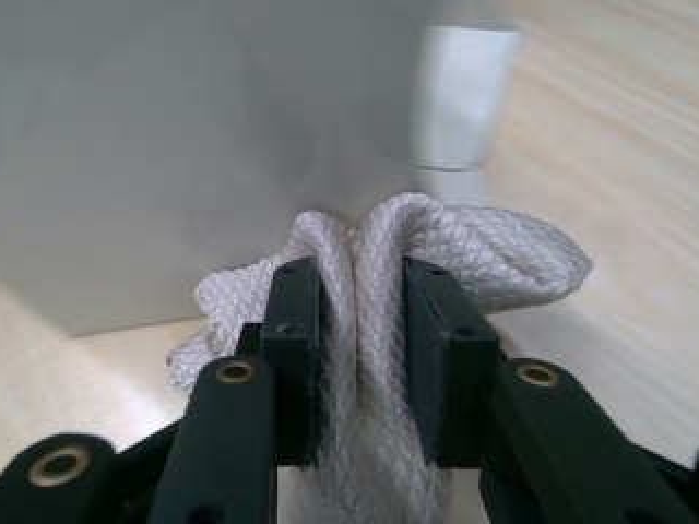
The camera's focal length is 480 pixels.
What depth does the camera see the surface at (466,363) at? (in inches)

3 inches

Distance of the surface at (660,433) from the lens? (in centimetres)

11 centimetres

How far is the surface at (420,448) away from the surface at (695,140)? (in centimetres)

15 centimetres

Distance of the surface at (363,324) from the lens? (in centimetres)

9 centimetres

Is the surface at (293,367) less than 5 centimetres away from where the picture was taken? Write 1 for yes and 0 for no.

0

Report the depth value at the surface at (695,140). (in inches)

6 inches

